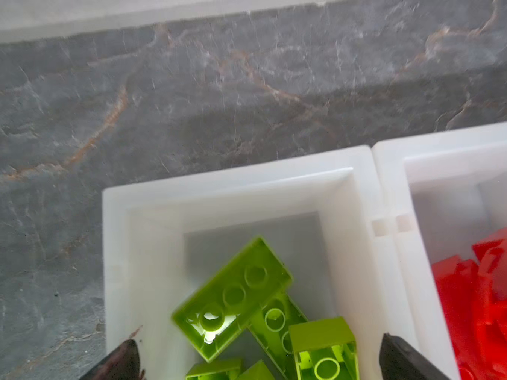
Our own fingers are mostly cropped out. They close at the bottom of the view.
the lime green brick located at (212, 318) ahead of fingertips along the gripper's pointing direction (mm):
35
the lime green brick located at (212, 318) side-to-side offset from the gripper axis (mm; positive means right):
-26
